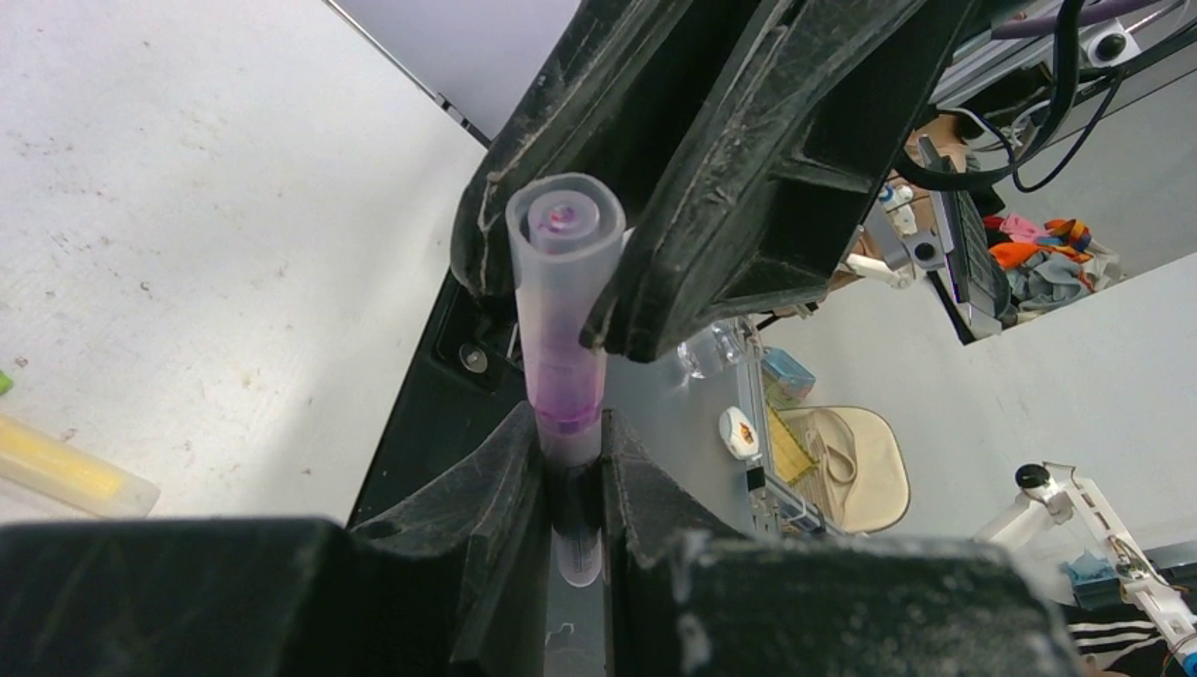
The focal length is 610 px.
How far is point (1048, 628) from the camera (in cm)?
3.2
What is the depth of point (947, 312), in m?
2.664
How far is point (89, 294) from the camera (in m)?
0.349
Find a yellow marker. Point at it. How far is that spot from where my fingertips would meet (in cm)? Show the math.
Where the fingertips would meet: at (573, 415), depth ≈ 14.9 cm
Yellow marker: at (59, 471), depth ≈ 29.4 cm
Forward = object depth - fingertip depth = 29.4 - 14.9 = 14.5 cm
Right of the fingertips ≈ -25.6 cm
Down from the fingertips ≈ 4.4 cm
Distance = √(forward² + right² + down²) = √(14.5² + (-25.6)² + 4.4²) = 29.7 cm
